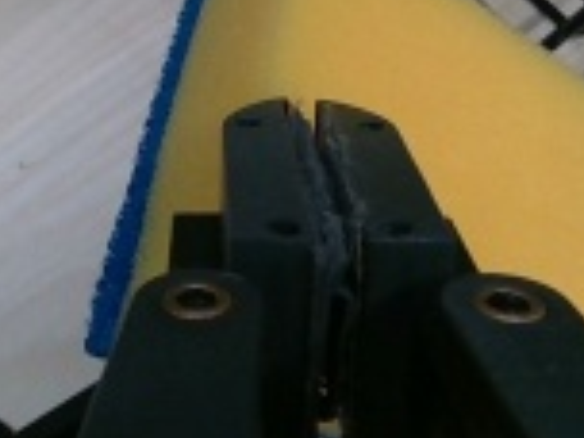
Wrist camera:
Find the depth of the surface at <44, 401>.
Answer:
23cm
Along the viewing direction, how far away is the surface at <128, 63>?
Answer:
28cm
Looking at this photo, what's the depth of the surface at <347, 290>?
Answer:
9cm
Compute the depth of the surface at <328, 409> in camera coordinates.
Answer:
9cm
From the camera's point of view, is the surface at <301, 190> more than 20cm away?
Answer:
No
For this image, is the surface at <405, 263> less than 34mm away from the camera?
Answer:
No
